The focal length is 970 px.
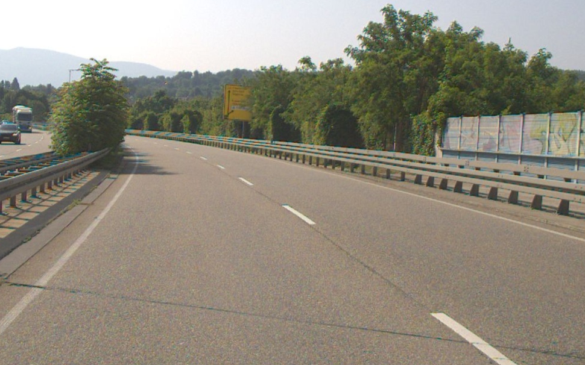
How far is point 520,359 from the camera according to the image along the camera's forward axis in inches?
271

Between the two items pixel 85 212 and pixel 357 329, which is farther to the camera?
pixel 85 212

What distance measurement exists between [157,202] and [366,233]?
23.0 ft

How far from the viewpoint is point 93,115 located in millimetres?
36296

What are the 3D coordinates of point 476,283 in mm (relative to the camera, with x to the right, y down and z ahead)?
(1849, 969, 10073)

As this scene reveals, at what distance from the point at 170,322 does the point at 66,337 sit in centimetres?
96

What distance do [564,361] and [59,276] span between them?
17.8 feet

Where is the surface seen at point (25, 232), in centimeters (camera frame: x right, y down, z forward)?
(-380, 68, 1372)

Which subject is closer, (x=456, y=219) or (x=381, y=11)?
(x=456, y=219)

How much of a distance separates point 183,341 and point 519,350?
2.41 meters

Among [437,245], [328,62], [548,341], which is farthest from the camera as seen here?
[328,62]

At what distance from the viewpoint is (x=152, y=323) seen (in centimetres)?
779

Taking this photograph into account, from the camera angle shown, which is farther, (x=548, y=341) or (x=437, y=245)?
(x=437, y=245)

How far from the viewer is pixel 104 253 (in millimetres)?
12063

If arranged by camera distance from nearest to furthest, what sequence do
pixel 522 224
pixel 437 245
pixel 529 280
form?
1. pixel 529 280
2. pixel 437 245
3. pixel 522 224

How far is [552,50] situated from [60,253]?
33.5 m

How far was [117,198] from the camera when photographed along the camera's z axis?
21.4m

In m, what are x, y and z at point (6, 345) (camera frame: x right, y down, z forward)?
(-2.05, 1.12, 6.92)

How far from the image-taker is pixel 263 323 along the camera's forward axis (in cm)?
782

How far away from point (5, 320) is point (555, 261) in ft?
22.5

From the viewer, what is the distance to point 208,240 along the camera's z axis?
44.6 ft

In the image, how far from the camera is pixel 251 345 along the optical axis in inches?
279

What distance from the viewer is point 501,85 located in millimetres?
37726
